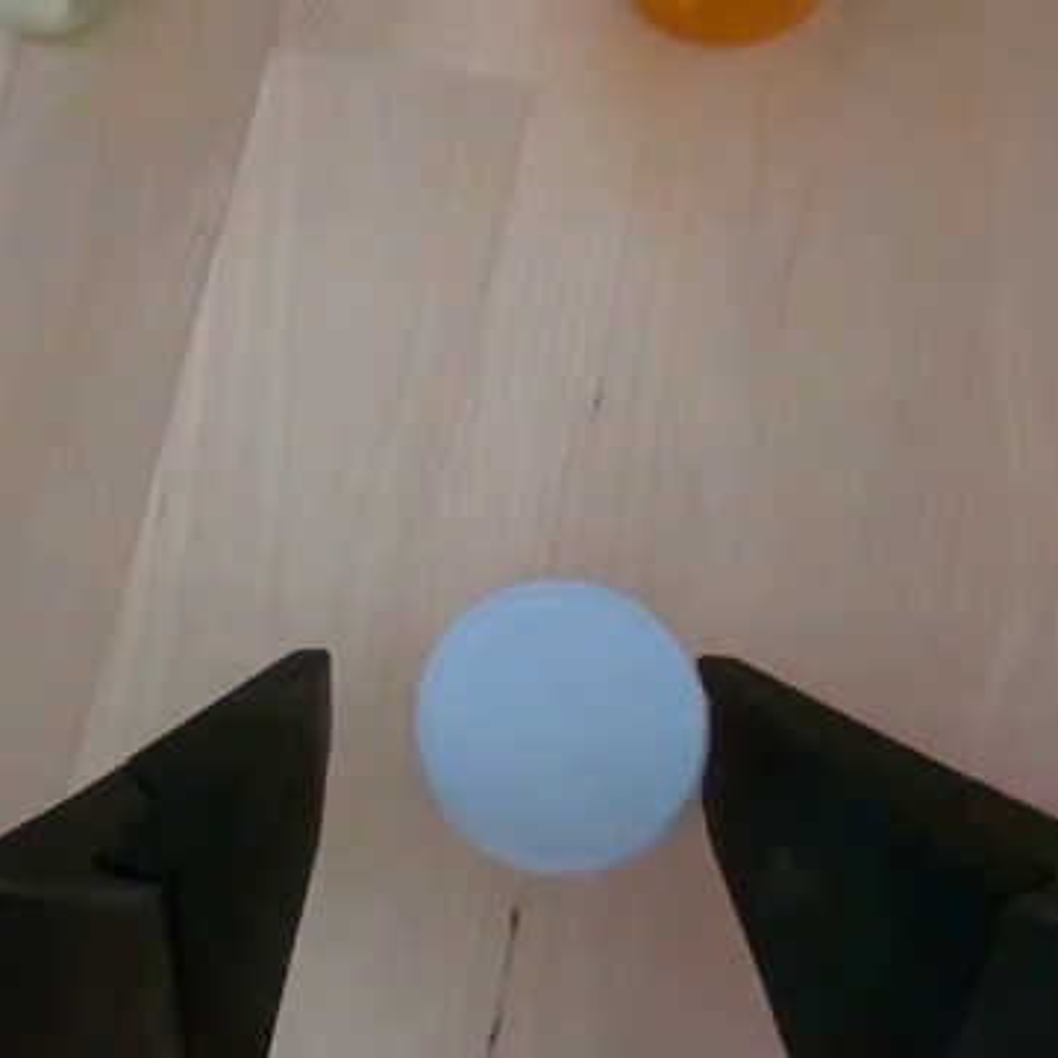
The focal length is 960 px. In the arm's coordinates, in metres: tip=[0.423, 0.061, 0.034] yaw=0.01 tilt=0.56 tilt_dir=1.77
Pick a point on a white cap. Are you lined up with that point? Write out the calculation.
White cap: at (559, 715)
Where the gripper would land: (516, 706)
Error right in the image ≈ 0.005 m
Error up in the image ≈ -0.001 m
Image right, in the arm's axes = (cos(yaw), sin(yaw)) = (cos(0.01), sin(0.01)) = (1.000, 0.010)
Image up, in the arm's axes = (-sin(yaw), cos(yaw)) = (-0.010, 1.000)
Move = error right × image right + error up × image up = 0.005 × (1.000, 0.010) + (-0.001) × (-0.010, 1.000) = (0.005, -0.001) m
New position = tip + move = (0.423, 0.061) + (0.005, -0.001) = (0.428, 0.060) m
Distance to move = √(0.005² + (-0.001)²) = 0.005 m
Lined up (within 0.02 m)? 0.005 < 0.02, so yes
